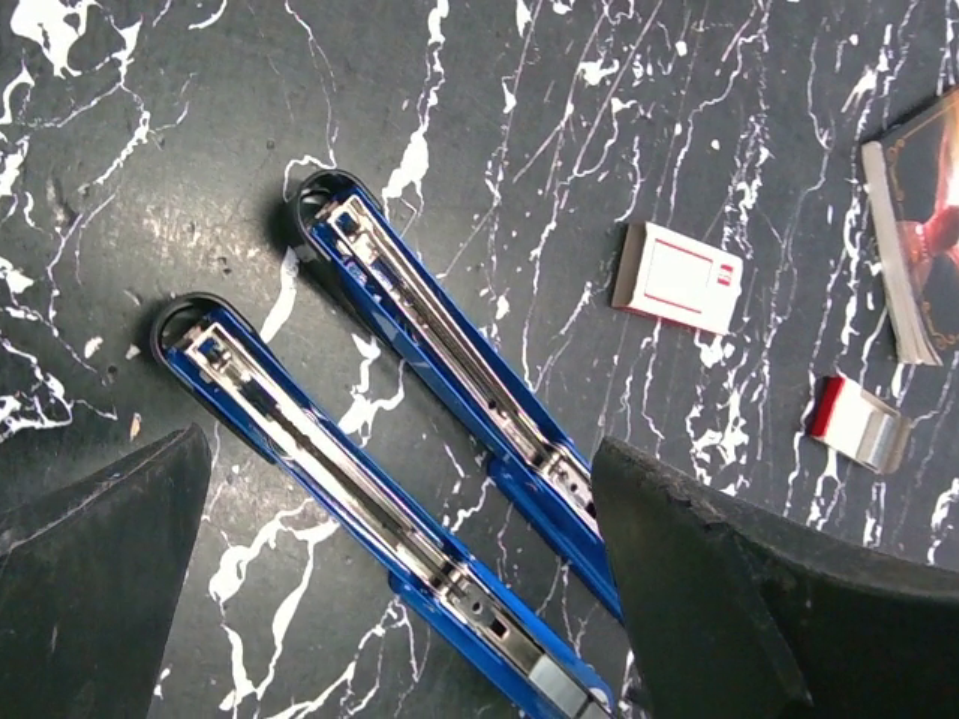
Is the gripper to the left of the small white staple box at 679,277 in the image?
Yes.
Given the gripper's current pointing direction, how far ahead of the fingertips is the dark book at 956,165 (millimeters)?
About 268 millimeters.
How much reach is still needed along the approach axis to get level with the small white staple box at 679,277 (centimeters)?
About 13.9 centimeters.
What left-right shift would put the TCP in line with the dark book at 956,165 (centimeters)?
Right: 34.6 centimeters.
